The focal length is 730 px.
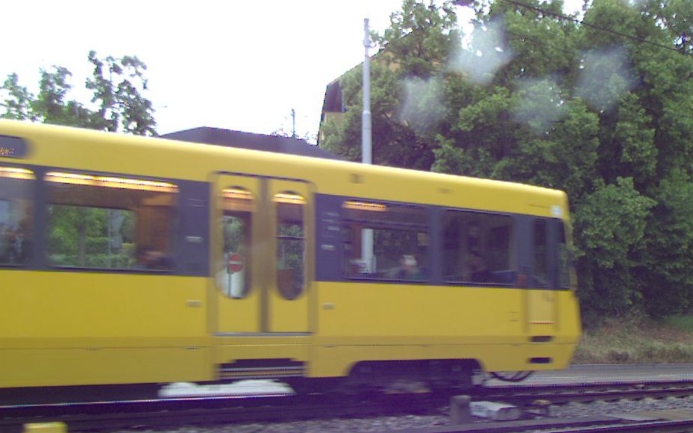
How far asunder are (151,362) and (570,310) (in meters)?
7.09

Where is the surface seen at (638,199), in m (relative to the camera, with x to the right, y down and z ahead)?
(10.76, -0.58, 27.05)

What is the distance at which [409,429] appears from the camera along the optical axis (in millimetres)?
8612

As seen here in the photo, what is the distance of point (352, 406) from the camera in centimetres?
1072

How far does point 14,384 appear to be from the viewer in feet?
27.9

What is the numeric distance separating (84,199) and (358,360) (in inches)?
187

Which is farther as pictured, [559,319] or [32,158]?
[559,319]

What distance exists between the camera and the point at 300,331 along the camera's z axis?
9.98 meters

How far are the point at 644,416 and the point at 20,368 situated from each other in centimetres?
826

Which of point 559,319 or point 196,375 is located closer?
point 196,375

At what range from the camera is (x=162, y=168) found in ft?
30.9

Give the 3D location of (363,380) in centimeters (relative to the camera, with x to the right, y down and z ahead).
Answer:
(27, 240, 1102)

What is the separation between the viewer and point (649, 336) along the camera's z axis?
26883 mm

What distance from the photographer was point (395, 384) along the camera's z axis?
36.2 feet

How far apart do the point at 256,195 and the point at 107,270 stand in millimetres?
2172

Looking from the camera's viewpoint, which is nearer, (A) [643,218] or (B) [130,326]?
(B) [130,326]

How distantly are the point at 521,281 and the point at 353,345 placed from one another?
3344 mm

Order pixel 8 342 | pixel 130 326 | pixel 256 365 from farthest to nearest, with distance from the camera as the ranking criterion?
1. pixel 256 365
2. pixel 130 326
3. pixel 8 342

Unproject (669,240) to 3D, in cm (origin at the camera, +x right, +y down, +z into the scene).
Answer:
(1335, 97, 3014)

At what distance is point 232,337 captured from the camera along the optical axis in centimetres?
953

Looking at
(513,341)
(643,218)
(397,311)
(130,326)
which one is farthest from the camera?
(643,218)

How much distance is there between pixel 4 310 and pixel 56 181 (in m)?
2.98

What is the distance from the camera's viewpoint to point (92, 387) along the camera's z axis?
888 centimetres
